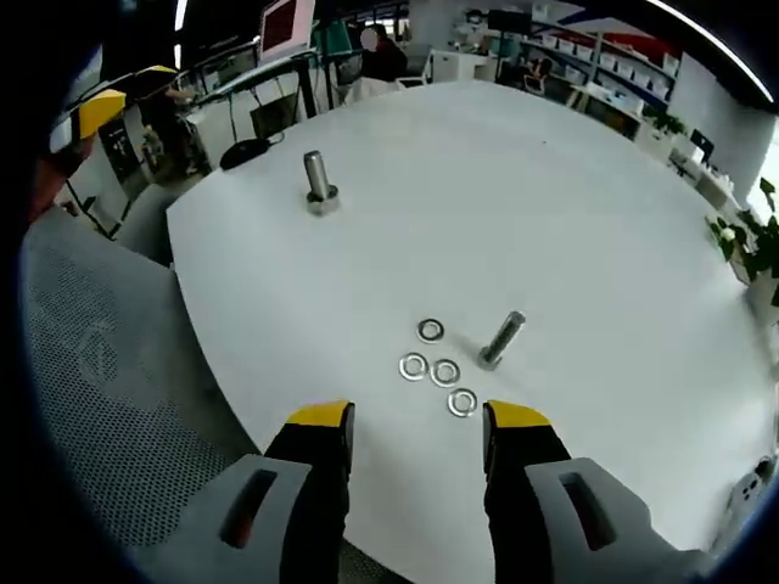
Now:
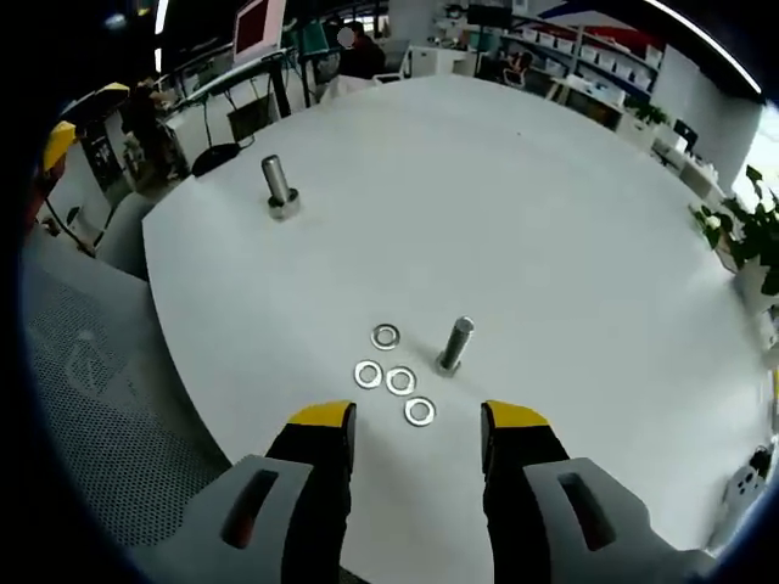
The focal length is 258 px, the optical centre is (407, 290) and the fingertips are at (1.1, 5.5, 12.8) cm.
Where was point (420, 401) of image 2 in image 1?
[463, 393]
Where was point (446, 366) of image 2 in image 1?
[488, 360]
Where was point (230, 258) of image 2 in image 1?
[267, 250]
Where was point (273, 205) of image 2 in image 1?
[311, 200]
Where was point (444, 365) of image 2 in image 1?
[487, 359]
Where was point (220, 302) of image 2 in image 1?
[256, 293]
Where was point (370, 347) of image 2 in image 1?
[415, 340]
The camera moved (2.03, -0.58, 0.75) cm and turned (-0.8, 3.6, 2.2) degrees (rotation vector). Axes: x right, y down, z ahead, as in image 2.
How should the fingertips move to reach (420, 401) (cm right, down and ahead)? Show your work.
Match in image 1: (463, 393)
Lens distortion: too large to triangulate
Estimated depth ≈ 14.9 cm
Right of the camera ≈ 0.8 cm
Down from the camera ≈ 6.8 cm
From the fingertips = (right, down, depth) - fingertips = (0.8, 6.8, 14.9) - (1.1, 5.5, 12.8) = (-0.3, 1.3, 2.1) cm
Between the fingers? no
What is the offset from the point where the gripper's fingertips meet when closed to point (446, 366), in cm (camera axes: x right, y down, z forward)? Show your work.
Match in image 1: (488, 360)
Lens distortion: too large to triangulate
Estimated depth ≈ 15.3 cm
Right of the camera ≈ 2.4 cm
Down from the camera ≈ 4.7 cm
From the fingertips = (right, down, depth) - fingertips = (2.4, 4.7, 15.3) - (1.1, 5.5, 12.8) = (1.3, -0.8, 2.5) cm
Between the fingers? no
